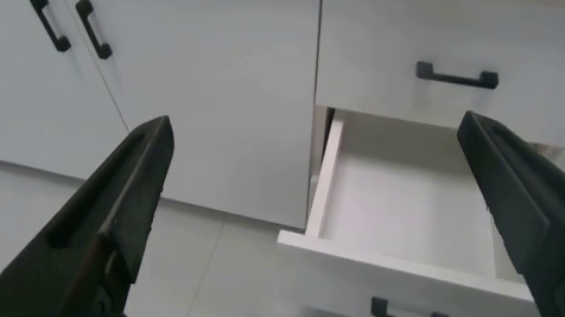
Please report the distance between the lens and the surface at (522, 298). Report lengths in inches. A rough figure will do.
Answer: It's 18 inches away.
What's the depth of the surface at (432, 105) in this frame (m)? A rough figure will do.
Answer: That's 0.58 meters.
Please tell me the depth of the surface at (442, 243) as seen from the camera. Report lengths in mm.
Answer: Somewhere near 685 millimeters.
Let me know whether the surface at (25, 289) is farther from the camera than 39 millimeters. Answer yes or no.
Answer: Yes.
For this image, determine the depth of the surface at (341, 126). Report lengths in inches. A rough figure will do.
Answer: Estimated at 26 inches.
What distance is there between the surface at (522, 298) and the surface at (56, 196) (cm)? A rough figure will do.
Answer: My estimate is 119 centimeters.
